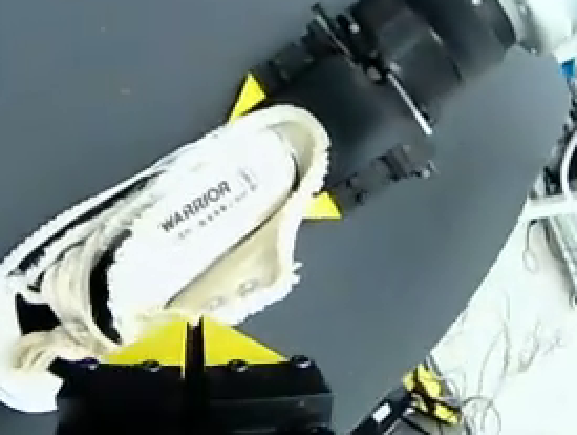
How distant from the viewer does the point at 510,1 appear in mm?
215

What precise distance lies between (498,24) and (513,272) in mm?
1552

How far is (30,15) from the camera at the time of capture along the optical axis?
0.844 feet

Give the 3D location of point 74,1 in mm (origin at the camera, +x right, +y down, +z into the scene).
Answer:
(-155, -160, 272)

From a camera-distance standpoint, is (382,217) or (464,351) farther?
(464,351)

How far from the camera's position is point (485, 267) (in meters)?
0.409

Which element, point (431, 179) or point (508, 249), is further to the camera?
point (508, 249)

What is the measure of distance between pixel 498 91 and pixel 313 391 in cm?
46.6

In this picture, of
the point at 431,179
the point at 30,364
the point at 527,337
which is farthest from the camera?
the point at 527,337

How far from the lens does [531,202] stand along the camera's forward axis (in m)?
1.521

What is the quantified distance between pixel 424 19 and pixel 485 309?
1.471 meters

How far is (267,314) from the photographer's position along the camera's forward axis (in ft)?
1.021

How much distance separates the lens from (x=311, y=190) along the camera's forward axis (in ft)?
0.901

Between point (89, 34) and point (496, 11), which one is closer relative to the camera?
point (496, 11)

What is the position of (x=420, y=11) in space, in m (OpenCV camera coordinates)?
(0.078, -0.110, 0.220)

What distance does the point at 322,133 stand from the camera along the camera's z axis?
29.0 centimetres

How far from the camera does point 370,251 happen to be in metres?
0.352

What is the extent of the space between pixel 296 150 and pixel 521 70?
0.369m

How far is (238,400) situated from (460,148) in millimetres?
385

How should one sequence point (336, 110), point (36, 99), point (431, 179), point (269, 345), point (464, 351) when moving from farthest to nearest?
1. point (464, 351)
2. point (431, 179)
3. point (336, 110)
4. point (269, 345)
5. point (36, 99)

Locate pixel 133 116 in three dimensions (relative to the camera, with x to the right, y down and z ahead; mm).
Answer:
(-105, -69, 284)

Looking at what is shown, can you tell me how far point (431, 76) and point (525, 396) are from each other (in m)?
1.846

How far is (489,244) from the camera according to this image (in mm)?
414
